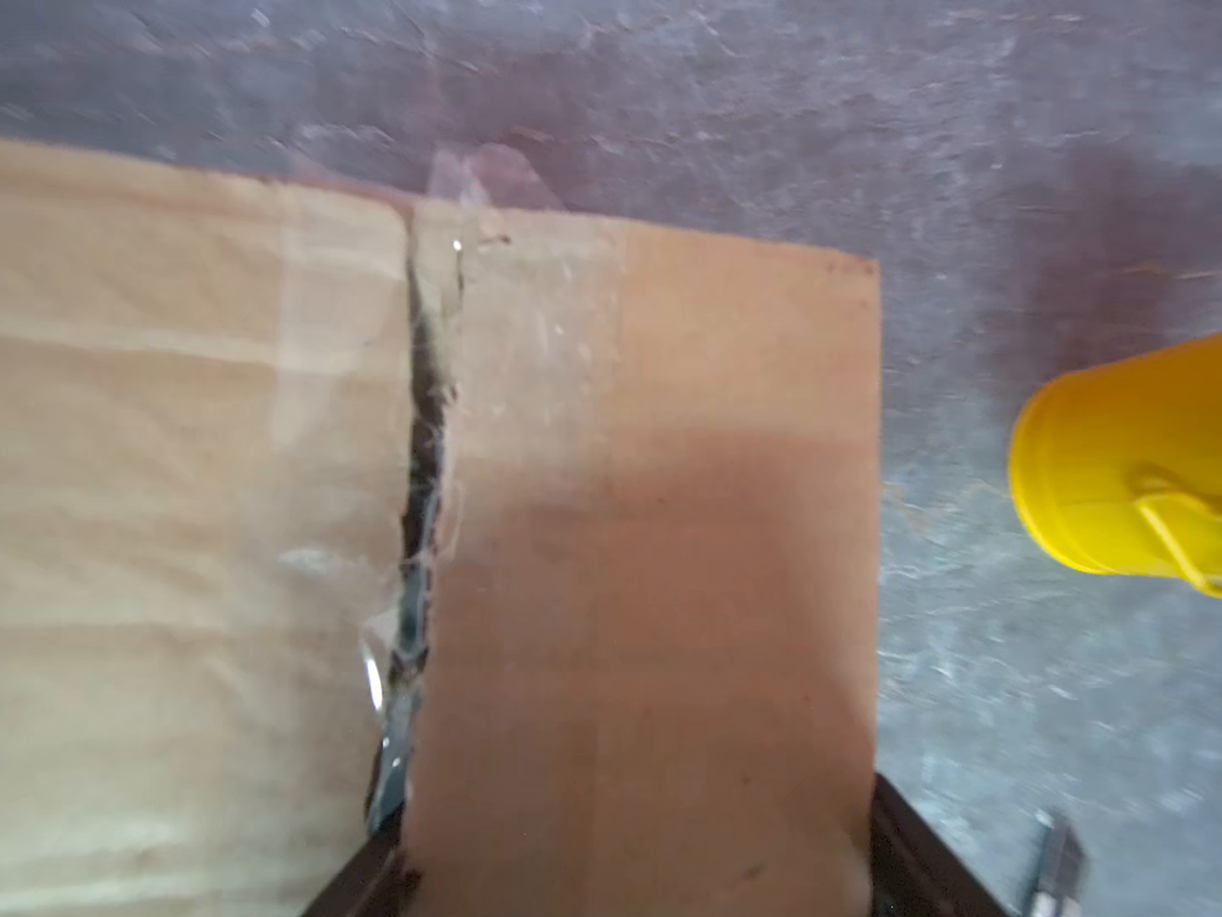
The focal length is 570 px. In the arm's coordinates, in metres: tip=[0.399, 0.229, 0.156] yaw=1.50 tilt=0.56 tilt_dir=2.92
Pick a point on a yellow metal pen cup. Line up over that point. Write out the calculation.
Yellow metal pen cup: pixel (1175, 453)
Spot straight below the gripper: (604, 648)
Gap right in the picture ≈ 0.196 m
Gap up in the picture ≈ 0.070 m
Picture right, in the arm's axes = (cos(yaw), sin(yaw)) = (cos(1.50), sin(1.50)) = (0.071, 0.997)
Picture up, in the arm's axes = (-sin(yaw), cos(yaw)) = (-0.997, 0.071)
Move = gap right * picture right + gap up * picture up = 0.196 * (0.071, 0.997) + 0.070 * (-0.997, 0.071) = (-0.056, 0.200) m
New position = tip + move = (0.399, 0.229) + (-0.056, 0.200) = (0.343, 0.429) m
Length of the move = sqrt((-0.056)^2 + 0.200^2) = 0.208 m
Already lined up (within 0.02 m)? 0.208 >= 0.02, so no
